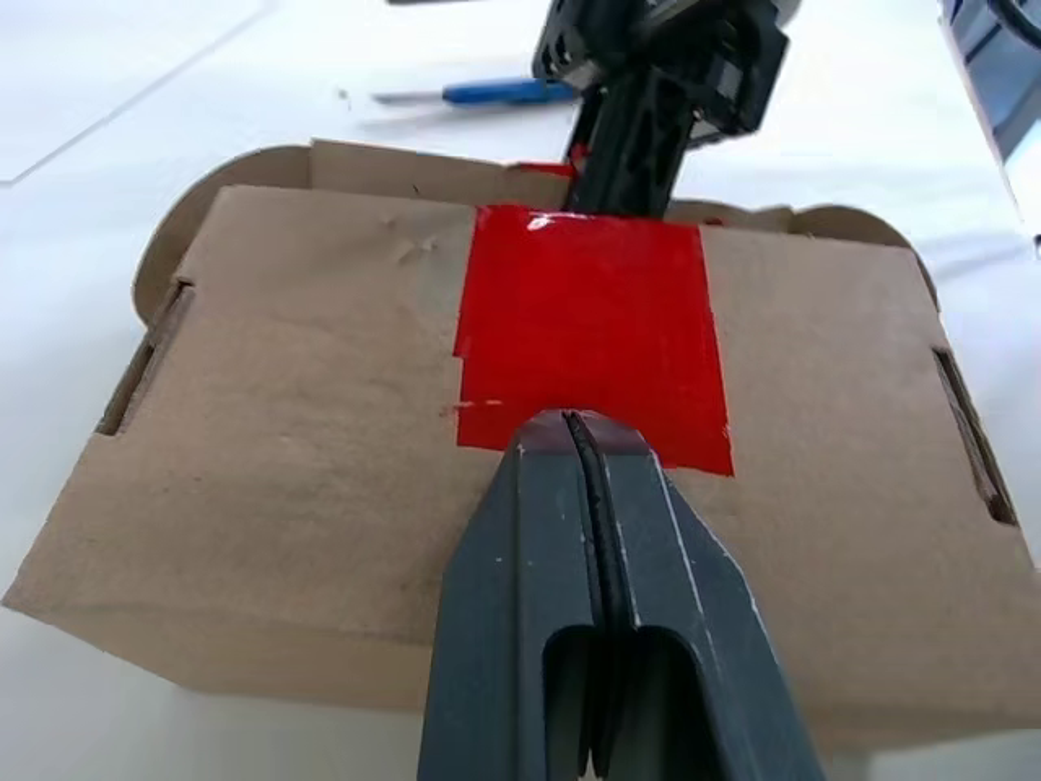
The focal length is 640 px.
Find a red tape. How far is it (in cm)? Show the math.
Location: (589, 335)
Edges: (457, 322), (717, 351)
Apparent size = √((717 - 457)² + (351 - 322)²) = 262 px
True size ≈ 4.9 cm
Depth = focal length · true size / apparent size = 640 · 4.9 / 262 = 12.0 cm
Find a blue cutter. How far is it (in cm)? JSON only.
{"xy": [488, 93], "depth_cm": 31.8}
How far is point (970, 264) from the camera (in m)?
0.251
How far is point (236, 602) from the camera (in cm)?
8.8
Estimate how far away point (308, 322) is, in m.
0.119
